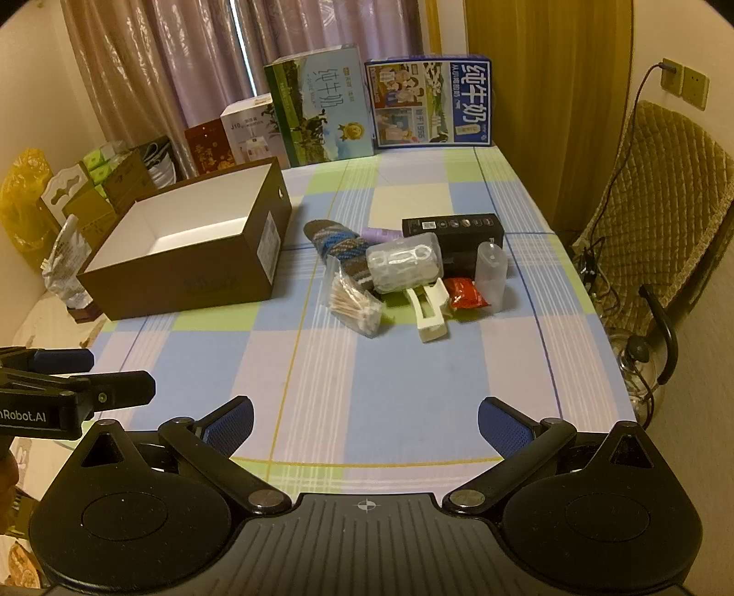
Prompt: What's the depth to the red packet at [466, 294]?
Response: 0.396 m.

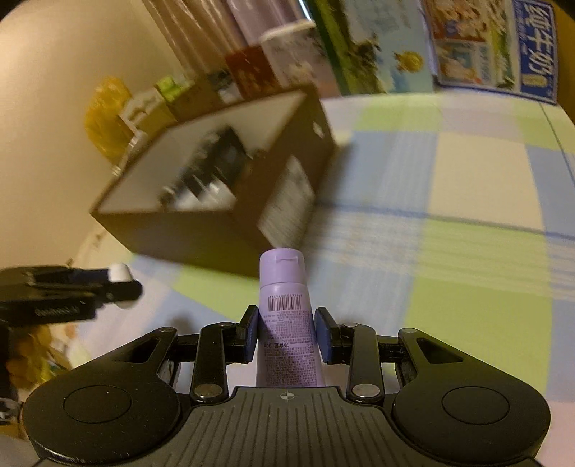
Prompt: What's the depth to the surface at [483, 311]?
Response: 0.187 m.

